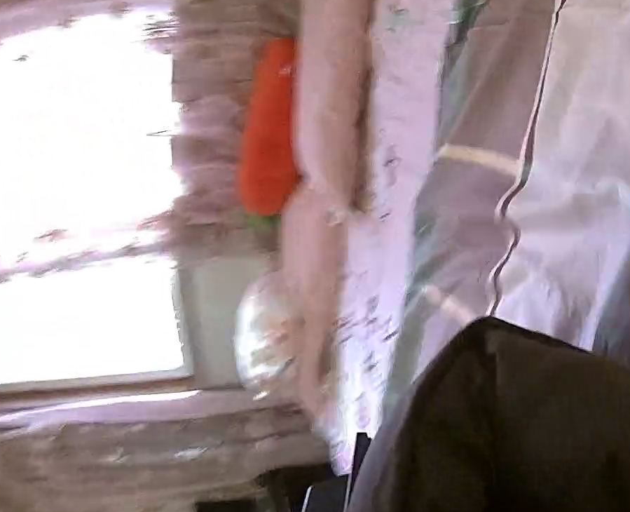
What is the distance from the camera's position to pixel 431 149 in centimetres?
57.4

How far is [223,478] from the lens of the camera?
1.793 m

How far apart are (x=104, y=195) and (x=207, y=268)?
0.440 m

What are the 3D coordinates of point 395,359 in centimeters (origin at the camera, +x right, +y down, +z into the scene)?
(13.5, 17.4, 70.5)

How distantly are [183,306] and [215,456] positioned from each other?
655 millimetres

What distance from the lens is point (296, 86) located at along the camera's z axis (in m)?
1.087

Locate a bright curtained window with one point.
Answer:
(26,159)

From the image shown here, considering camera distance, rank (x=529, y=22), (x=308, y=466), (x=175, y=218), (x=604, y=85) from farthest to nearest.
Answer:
1. (x=308, y=466)
2. (x=175, y=218)
3. (x=529, y=22)
4. (x=604, y=85)

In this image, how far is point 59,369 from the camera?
1.571m

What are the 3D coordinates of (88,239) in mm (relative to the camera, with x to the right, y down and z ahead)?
(-743, -85, 1279)

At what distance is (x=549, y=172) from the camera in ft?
1.111

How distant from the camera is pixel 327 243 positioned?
3.450 feet

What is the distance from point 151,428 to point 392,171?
1.455 meters

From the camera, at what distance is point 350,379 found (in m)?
0.974

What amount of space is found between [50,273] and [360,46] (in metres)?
1.192

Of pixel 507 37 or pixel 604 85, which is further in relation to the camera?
pixel 507 37

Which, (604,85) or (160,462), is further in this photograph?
(160,462)

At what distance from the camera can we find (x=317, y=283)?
1.095 m
